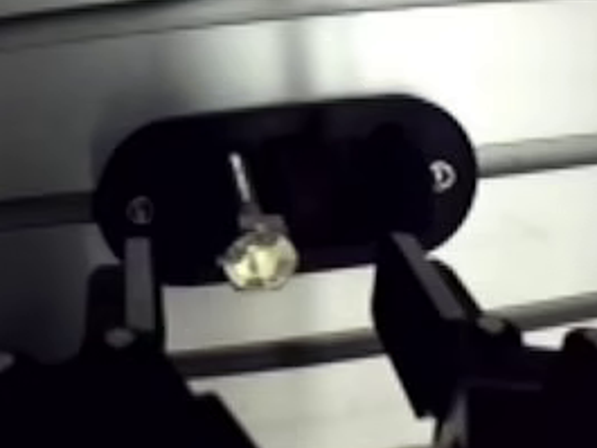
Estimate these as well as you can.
1. What's the depth of the black oval holder at pixel (388, 169) in this frame? A rough figure will do. Reply in plain English.
That's 23 centimetres.
2. Please report the distance between the lens and the point at (508, 255). A rough figure will do. Reply in plain English.
About 26 centimetres from the camera.
3. Give an estimate of the distance between the black oval holder at pixel (388, 169) and the point at (59, 140). A rough figure will do. Reply in plain English.
About 9 centimetres, straight-line.
